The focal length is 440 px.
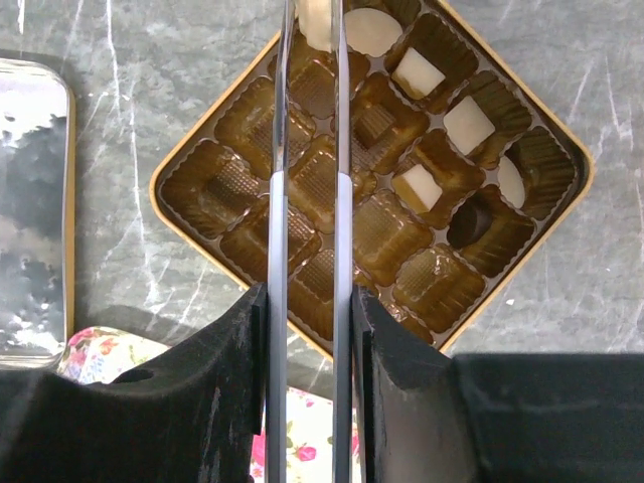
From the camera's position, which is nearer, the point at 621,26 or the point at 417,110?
the point at 417,110

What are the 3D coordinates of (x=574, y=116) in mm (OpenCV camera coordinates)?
(172, -85, 291)

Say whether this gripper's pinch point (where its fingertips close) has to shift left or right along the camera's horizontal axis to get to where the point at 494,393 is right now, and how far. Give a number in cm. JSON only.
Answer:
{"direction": "right", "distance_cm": 1.8}

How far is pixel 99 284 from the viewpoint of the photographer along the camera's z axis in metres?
0.284

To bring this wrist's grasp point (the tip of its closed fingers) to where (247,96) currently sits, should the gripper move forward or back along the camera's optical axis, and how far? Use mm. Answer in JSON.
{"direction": "forward", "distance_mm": 82}

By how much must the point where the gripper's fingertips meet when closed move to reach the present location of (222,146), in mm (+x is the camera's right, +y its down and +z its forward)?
(-51, -69, 87)

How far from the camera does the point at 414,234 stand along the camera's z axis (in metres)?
0.263

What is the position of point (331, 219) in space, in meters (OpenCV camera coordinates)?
(0.006, -0.014, 0.274)

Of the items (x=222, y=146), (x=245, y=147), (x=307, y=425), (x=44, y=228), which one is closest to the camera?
(x=222, y=146)

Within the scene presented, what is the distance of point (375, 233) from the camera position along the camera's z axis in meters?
0.278

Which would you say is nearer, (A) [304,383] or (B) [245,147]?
(B) [245,147]

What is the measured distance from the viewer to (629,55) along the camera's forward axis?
289 millimetres

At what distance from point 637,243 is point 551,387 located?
343mm

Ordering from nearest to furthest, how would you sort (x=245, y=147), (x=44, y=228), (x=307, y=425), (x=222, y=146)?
(x=222, y=146) < (x=245, y=147) < (x=44, y=228) < (x=307, y=425)

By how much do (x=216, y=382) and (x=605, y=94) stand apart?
0.324 metres

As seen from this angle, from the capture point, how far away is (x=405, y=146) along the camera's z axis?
0.842 feet

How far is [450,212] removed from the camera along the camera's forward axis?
0.797ft

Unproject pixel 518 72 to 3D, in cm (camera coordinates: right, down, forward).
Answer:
(13.1, -11.2, 28.5)

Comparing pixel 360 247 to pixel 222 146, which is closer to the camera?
pixel 222 146

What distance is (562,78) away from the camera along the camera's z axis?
0.943 feet

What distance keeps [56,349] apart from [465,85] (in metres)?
0.303

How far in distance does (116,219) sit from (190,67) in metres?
0.106

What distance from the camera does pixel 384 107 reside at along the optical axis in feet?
0.839

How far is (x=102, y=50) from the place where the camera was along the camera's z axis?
26.6cm

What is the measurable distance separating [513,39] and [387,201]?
138mm

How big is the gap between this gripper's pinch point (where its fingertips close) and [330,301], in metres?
0.136

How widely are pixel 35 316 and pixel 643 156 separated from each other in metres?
0.424
